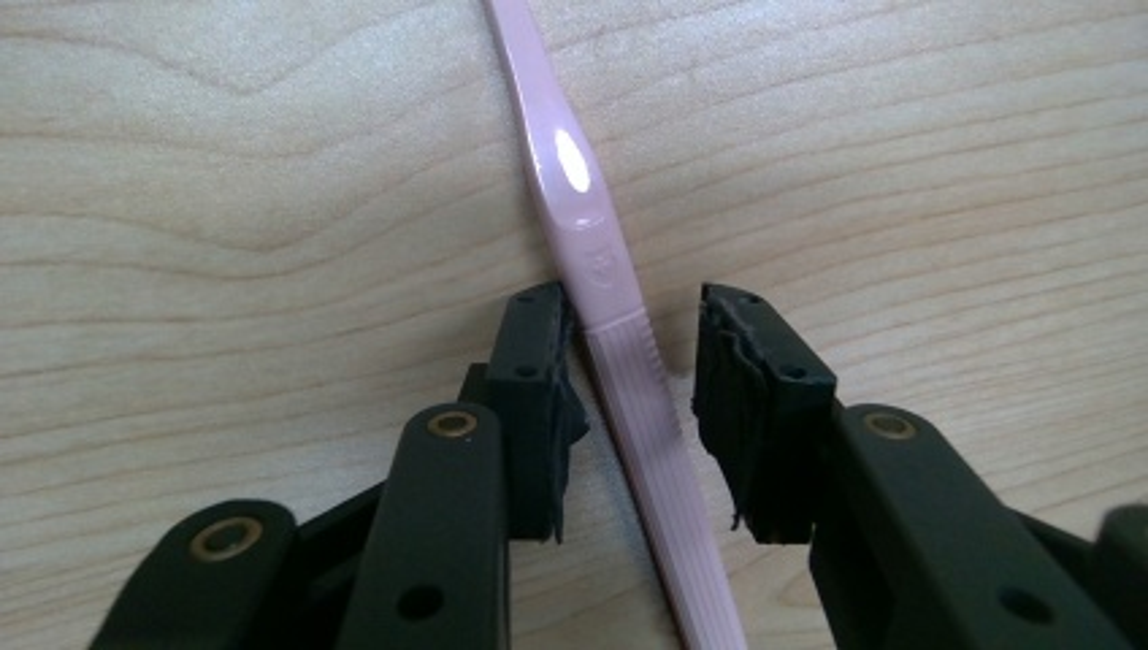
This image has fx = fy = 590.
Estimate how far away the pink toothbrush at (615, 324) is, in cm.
8.7
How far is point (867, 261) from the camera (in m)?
0.113
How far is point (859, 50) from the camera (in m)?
0.104
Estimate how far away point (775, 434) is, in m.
0.072
